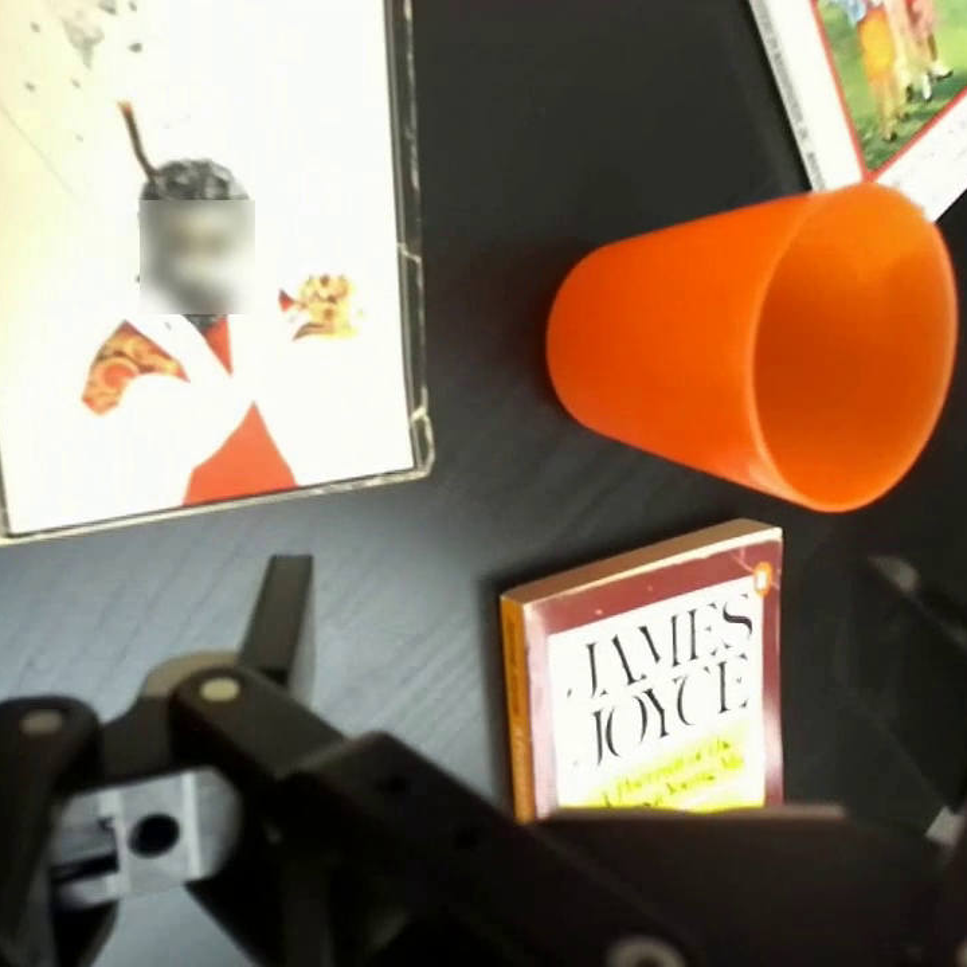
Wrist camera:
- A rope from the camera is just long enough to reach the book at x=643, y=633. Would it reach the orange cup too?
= yes
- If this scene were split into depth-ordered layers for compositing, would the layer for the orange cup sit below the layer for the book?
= no
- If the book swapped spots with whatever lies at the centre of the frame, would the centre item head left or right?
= right
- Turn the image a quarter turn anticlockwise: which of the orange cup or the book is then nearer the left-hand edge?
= the orange cup
